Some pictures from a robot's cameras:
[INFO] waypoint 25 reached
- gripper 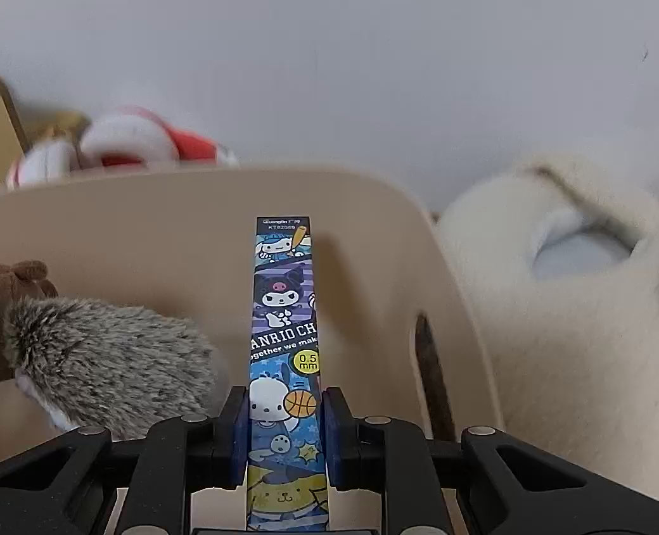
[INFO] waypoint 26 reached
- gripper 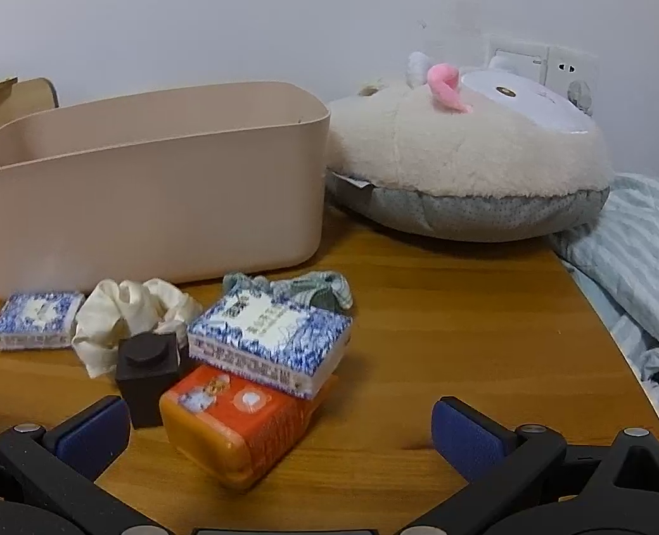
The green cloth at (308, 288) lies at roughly 276 mm from the camera.
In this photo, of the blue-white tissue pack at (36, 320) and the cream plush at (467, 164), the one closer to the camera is the blue-white tissue pack.
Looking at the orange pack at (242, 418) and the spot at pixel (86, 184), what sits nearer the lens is the orange pack at (242, 418).
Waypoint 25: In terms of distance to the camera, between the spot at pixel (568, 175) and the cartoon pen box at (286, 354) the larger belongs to the spot at pixel (568, 175).
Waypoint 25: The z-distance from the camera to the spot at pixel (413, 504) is 66 mm.
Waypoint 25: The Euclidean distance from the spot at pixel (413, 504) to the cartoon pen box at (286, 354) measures 80 mm.
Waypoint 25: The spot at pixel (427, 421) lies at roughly 196 mm from the camera.
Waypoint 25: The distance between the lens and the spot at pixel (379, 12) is 285 mm.
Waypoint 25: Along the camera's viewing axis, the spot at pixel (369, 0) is 279 mm out.
